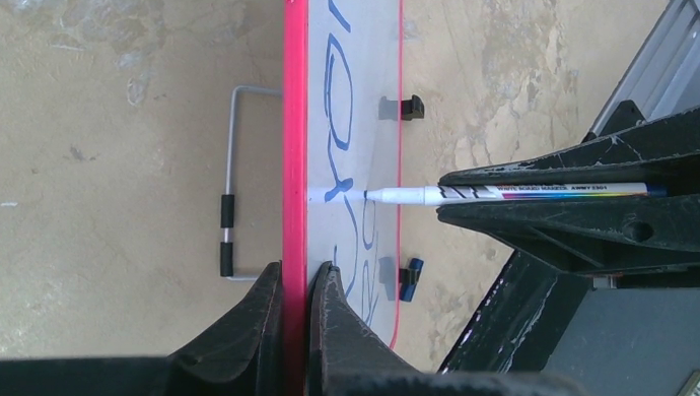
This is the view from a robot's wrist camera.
1. Okay, the point at (x=4, y=90) versus the point at (x=308, y=279): which one's closer to the camera?
A: the point at (x=4, y=90)
B: the point at (x=308, y=279)
B
2. Figure out whether the point at (x=567, y=391) or the point at (x=140, y=168) is nearer the camera.
A: the point at (x=567, y=391)
B: the point at (x=140, y=168)
A
3. how far is it the point at (x=86, y=343) to the point at (x=346, y=207)
A: 0.242 m
B: 0.481 m
A
